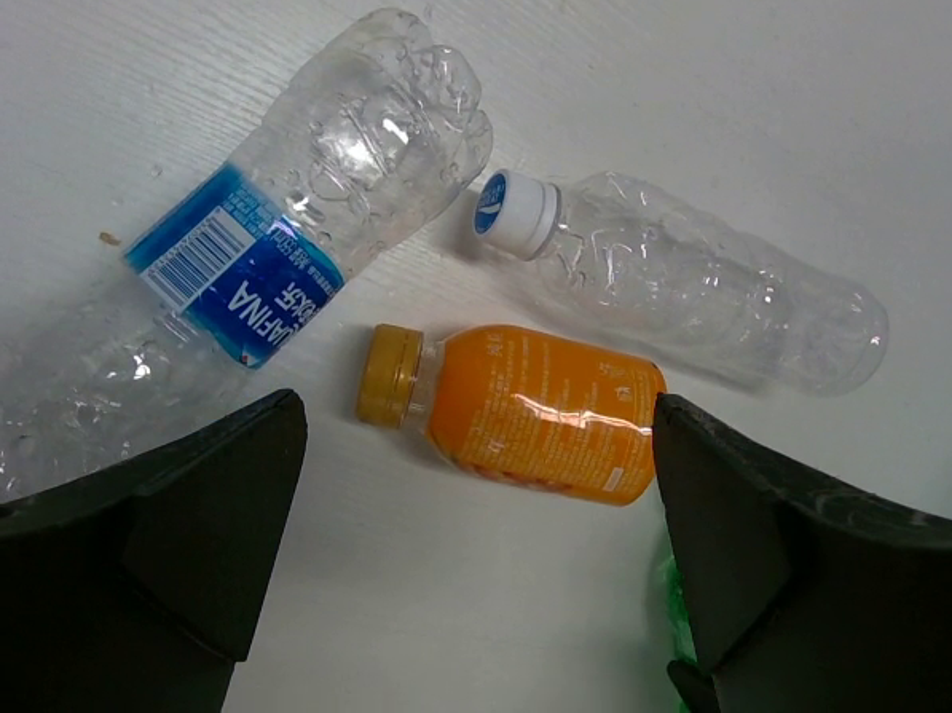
(1) Is the robot's tool lined up with the crushed blue-label bottle located at (x=273, y=252), allowing 2 inches of error? Yes or no?
Solution: no
(2) How far is it from the fingertips to the orange bottle located at (x=527, y=413)?
Solution: around 3.1 inches
(3) Given the gripper's current pointing direction, how far ahead of the fingertips is the crushed blue-label bottle located at (x=273, y=252)?
Solution: around 2.2 inches
